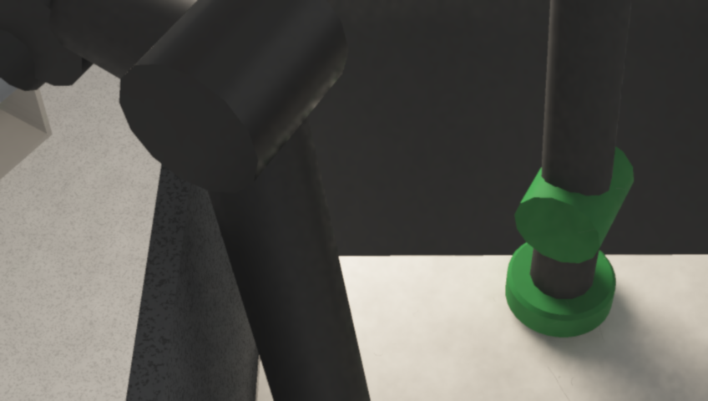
- camera-nearest of the spot at pixel x=412, y=190 and the spot at pixel x=190, y=112: The spot at pixel x=190, y=112.
- direct distance the spot at pixel x=55, y=13–the spot at pixel x=412, y=190: 0.9 meters.
- the spot at pixel x=523, y=281 depth from viewpoint: 1.2 meters.
- distance the spot at pixel x=15, y=71 to the spot at pixel x=646, y=4: 0.8 meters.
